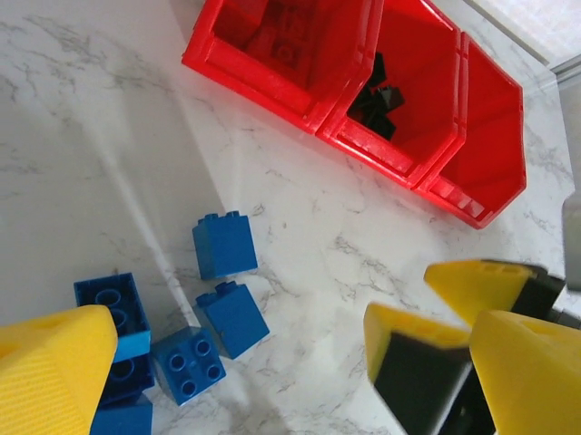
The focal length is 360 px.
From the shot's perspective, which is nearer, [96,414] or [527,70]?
[96,414]

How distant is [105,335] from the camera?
0.301 feet

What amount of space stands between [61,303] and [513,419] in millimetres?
228

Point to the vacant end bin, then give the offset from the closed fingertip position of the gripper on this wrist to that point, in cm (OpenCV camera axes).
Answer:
(481,154), offset (23.4, -10.5, 33.6)

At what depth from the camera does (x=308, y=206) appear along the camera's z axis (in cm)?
32.1

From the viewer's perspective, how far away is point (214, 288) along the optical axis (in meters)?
0.255

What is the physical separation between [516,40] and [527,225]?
1.238ft

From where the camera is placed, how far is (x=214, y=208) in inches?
10.78

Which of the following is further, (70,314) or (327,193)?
(327,193)

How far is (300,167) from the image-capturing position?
32.5 centimetres

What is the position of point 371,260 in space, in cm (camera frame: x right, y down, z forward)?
(8.1, 4.4, 34.8)

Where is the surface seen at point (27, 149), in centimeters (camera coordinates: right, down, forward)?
(-16.2, -4.1, 21.7)

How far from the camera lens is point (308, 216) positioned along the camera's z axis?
1.045ft

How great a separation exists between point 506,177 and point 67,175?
16.76 inches

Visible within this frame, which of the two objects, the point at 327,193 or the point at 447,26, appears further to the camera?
the point at 447,26

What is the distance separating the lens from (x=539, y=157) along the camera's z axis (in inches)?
23.66

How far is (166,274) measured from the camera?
245 millimetres

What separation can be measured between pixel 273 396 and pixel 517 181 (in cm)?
33.8

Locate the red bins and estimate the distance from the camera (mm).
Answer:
[272,86], 277 mm
